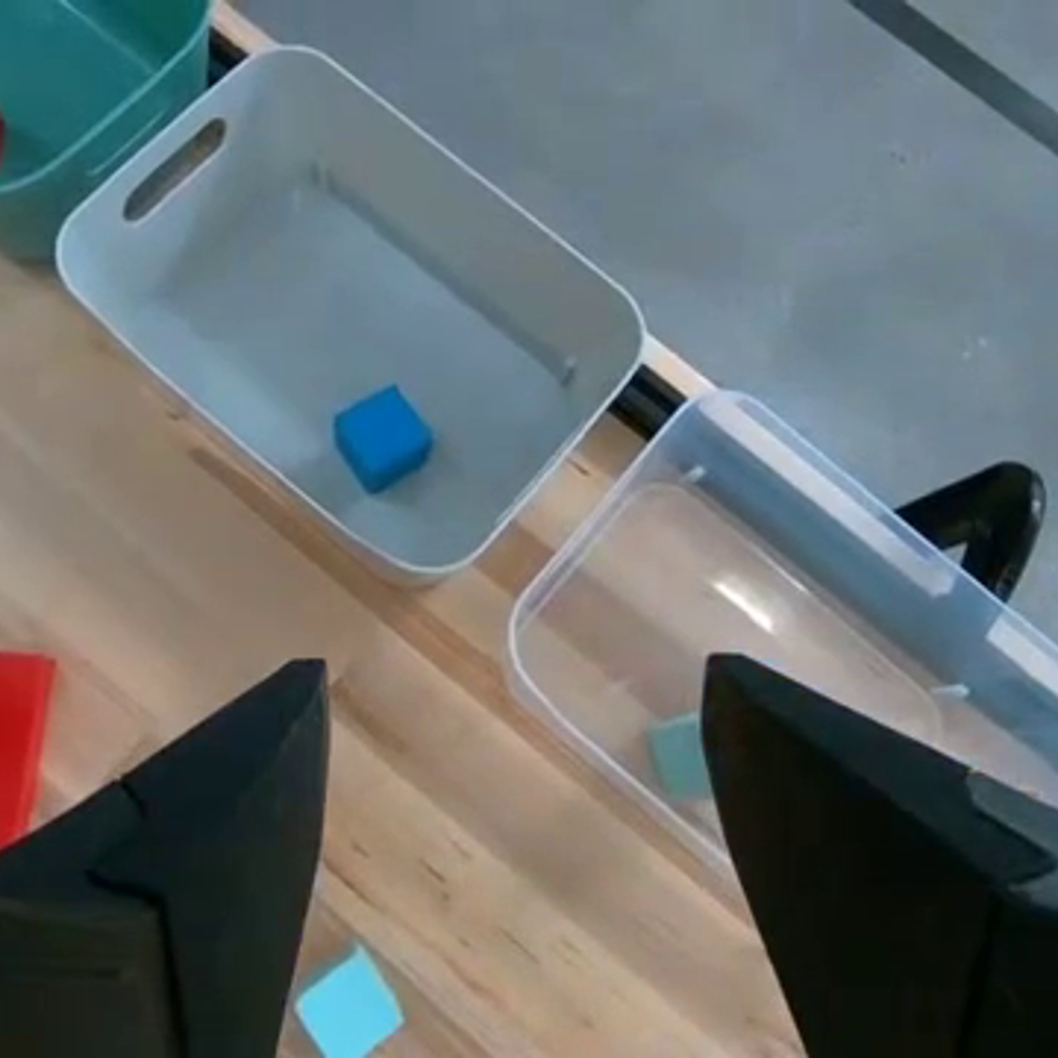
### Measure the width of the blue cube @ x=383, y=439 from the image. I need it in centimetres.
3.6

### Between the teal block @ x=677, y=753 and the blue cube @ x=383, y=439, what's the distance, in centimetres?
18.3

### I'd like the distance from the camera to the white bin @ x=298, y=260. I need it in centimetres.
44.8

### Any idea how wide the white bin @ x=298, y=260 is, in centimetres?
15.2

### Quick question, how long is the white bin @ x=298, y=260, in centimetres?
21.4

